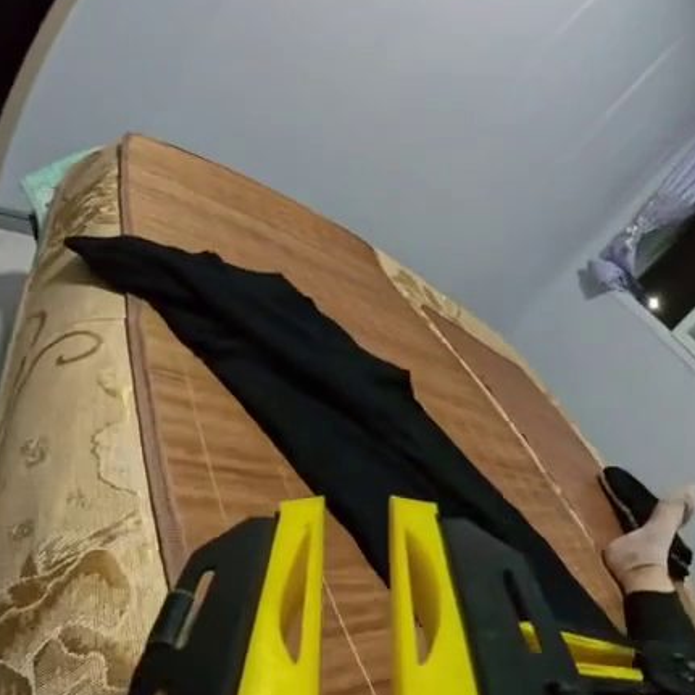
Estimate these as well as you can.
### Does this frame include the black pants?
Yes

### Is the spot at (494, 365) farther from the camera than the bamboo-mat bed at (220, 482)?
Yes

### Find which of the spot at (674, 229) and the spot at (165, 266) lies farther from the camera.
The spot at (674, 229)

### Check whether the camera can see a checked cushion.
No

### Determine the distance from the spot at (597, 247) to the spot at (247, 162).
2.42 meters

